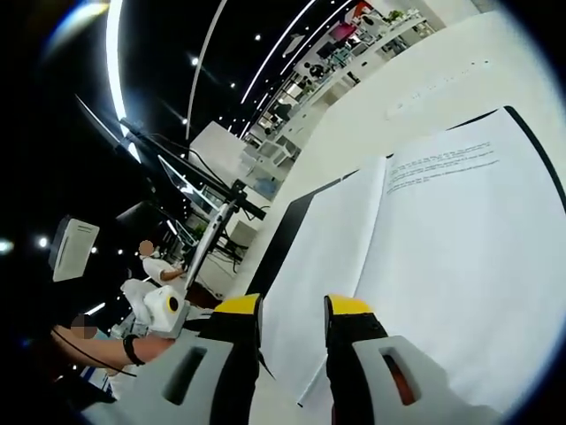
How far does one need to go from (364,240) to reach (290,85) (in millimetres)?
5880

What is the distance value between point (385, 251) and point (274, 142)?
322.5cm

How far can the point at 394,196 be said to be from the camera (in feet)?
0.57

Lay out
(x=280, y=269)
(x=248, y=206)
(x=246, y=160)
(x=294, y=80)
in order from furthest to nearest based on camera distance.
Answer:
(x=294, y=80) → (x=246, y=160) → (x=248, y=206) → (x=280, y=269)

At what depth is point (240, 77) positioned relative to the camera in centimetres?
379.3

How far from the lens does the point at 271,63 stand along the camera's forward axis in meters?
4.17

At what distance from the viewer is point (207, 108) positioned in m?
3.80

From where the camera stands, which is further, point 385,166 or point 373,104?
point 373,104

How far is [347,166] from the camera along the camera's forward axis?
324 mm

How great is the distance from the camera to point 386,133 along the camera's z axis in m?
0.27

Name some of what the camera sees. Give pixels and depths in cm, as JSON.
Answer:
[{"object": "folder", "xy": [442, 230], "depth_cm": 10.7}]

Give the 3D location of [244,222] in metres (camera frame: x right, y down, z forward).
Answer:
(-0.469, 0.064, 1.901)

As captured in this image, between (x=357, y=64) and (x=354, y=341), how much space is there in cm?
238.3

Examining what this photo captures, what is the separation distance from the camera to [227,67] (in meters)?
3.10

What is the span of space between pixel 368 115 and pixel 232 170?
410.1cm

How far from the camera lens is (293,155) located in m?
3.12

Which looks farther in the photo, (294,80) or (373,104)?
(294,80)

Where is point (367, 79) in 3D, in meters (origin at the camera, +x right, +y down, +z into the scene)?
(0.344, -0.608, 0.612)
